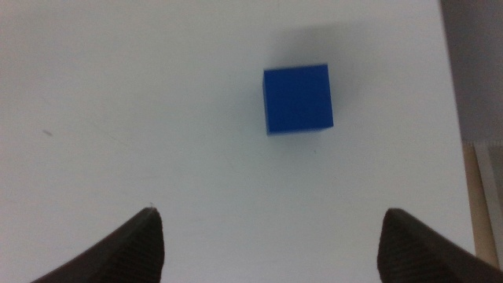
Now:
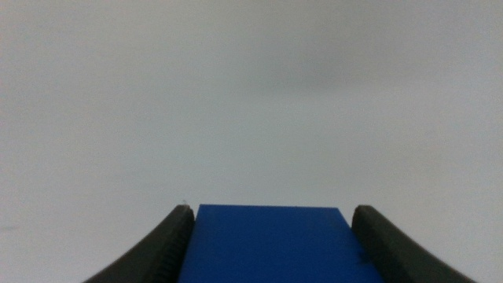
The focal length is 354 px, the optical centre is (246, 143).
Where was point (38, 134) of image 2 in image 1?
[81, 70]
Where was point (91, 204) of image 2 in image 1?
[113, 119]
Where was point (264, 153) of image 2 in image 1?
[234, 80]
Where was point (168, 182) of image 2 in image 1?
[166, 102]
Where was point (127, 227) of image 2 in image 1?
[138, 136]
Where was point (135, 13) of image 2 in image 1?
out of view
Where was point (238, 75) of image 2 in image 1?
[213, 25]
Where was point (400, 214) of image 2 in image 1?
[339, 124]
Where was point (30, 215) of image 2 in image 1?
[72, 127]
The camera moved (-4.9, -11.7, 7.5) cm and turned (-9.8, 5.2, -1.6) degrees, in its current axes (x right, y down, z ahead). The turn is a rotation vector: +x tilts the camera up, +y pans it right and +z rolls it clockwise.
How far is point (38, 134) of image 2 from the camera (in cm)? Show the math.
Match in image 1: (81, 70)
Lens distortion: small
Corrected for the turn = (81, 70) rotated by (9.8, -5.2, 1.6) degrees = (33, -7)
Disparity in y = -7 - 134 = -141 px
Pixels from centre = -7 - 143 = -150 px
Depth = (focal length * move down - pixels from centre * move ahead) / disparity = (354 * (-11.7) - (-150) * 7.5) / (-141) = (-4141.8 - (-1125)) / (-141) = -3016.8 / (-141) = 21.4 cm
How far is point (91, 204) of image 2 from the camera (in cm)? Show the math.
Match in image 1: (113, 119)
Lens distortion: small
Corrected for the turn = (113, 119) rotated by (9.8, -5.2, 1.6) degrees = (72, 50)
Disparity in y = 50 - 204 = -154 px
Pixels from centre = 50 - 143 = -93 px
Depth = (focal length * move down - pixels from centre * move ahead) / disparity = (354 * (-11.7) - (-93) * 7.5) / (-154) = (-4141.8 - (-697.5)) / (-154) = -3444.3 / (-154) = 22.4 cm
